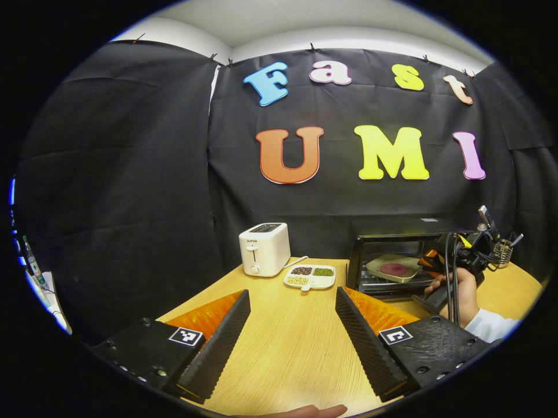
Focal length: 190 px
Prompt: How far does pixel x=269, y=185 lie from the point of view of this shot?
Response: Approx. 872 mm

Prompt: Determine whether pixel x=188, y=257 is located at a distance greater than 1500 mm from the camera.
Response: No

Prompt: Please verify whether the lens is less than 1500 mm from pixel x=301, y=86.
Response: Yes

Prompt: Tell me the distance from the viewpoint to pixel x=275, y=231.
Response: Approx. 608 mm

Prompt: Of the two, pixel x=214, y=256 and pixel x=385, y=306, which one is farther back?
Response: Pixel x=214, y=256

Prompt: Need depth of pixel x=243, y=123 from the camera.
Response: Approx. 876 mm

